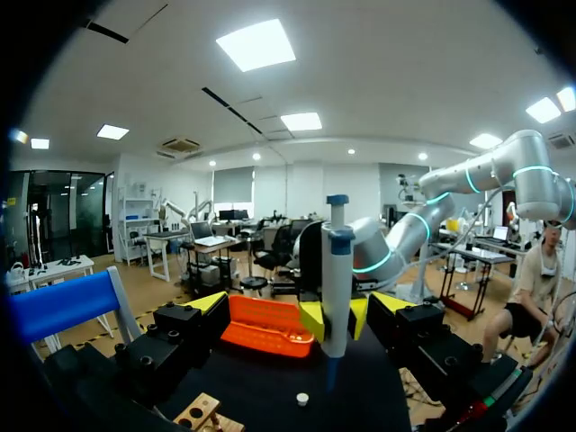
> What's the range from the camera to the spot at column 299, row 183? Round it.
about 5.2 m
> At what distance from the camera does the spot at column 242, row 129 appear? Round it.
about 3.1 m
> Depth of the spot at column 367, row 374 from the viewer? Round it.
about 0.3 m
> Checking: how far is the spot at column 367, row 374 from the spot at column 258, row 271? Round it.
about 3.1 m
> Need to know the nearer one: the spot at column 205, row 263 or the spot at column 167, row 188.
the spot at column 205, row 263
> Find the real distance, not the image one, between the spot at column 299, row 183 and the spot at column 310, row 307. Round it.
about 5.2 m
> Camera-wise, the spot at column 258, row 271 or the spot at column 310, row 307, which is closer?
the spot at column 310, row 307
